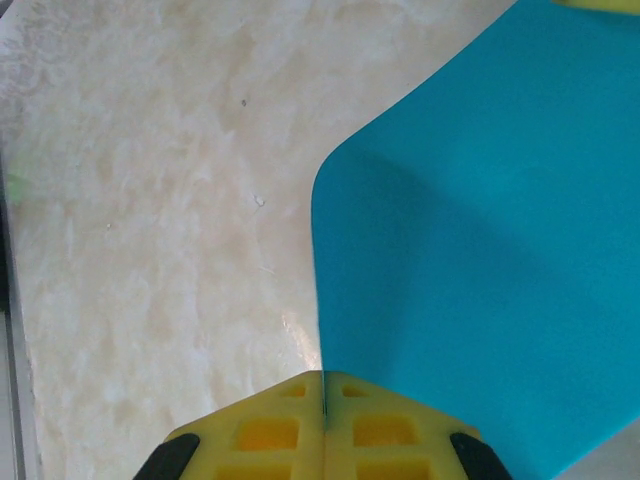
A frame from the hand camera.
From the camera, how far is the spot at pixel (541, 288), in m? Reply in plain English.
The distance between the lens and the spot at pixel (541, 288) is 0.104 m.
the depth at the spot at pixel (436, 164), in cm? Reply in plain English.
The camera is separated from the spot at pixel (436, 164) by 12.8 cm.
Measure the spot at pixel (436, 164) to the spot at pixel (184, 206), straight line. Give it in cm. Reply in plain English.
From the spot at pixel (436, 164) to the spot at pixel (184, 206) it is 12.7 cm.
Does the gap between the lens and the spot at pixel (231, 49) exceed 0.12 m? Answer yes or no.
yes
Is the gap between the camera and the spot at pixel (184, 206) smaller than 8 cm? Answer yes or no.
no
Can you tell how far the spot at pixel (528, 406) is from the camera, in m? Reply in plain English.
The range from the camera to the spot at pixel (528, 406) is 0.101 m.
